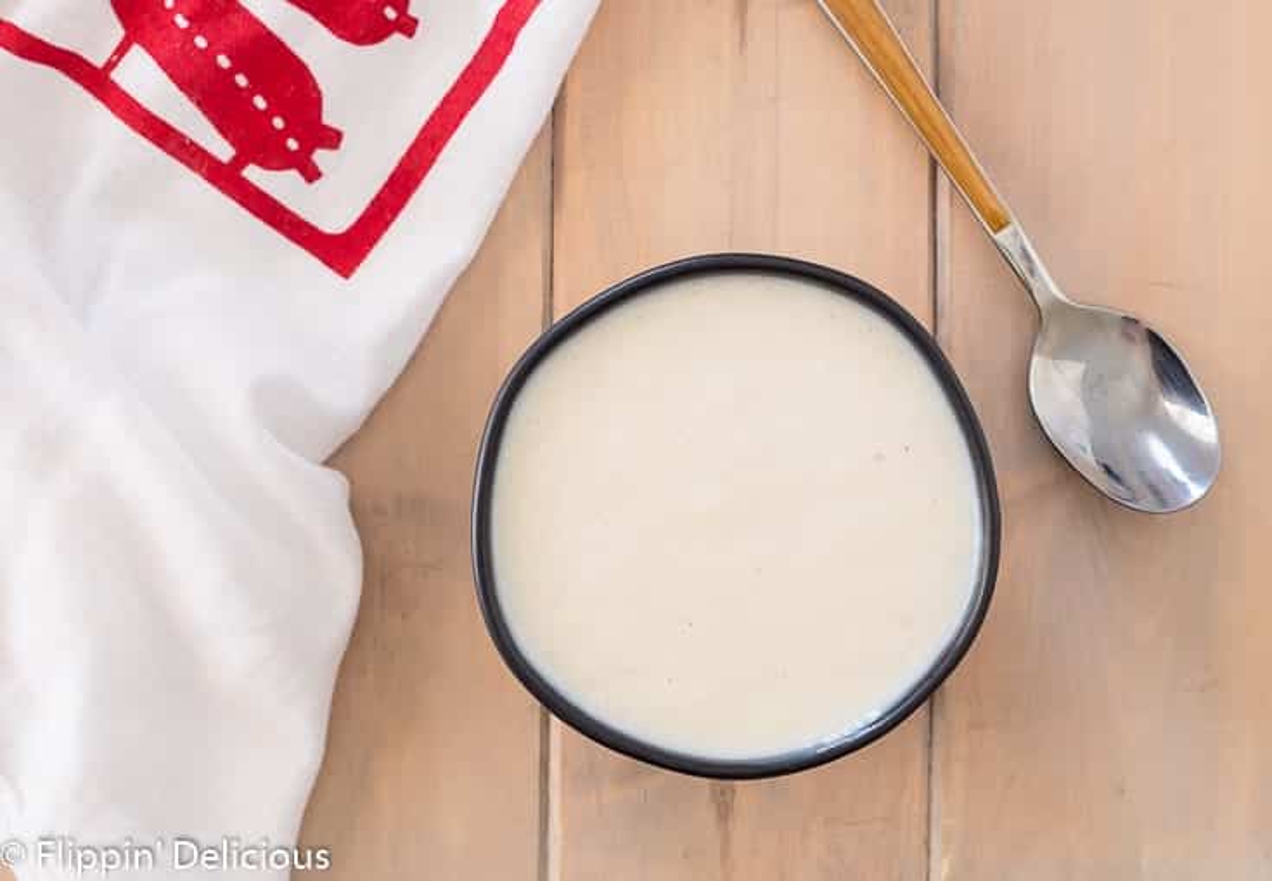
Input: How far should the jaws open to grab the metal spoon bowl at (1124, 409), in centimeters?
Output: 4 centimeters
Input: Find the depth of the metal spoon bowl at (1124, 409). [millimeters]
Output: 525 millimeters
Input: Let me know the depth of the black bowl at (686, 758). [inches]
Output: 19 inches
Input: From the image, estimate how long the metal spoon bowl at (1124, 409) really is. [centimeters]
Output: 6 centimeters
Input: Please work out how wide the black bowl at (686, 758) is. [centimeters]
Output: 12 centimeters
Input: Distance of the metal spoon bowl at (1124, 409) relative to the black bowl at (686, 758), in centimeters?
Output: 15 centimeters
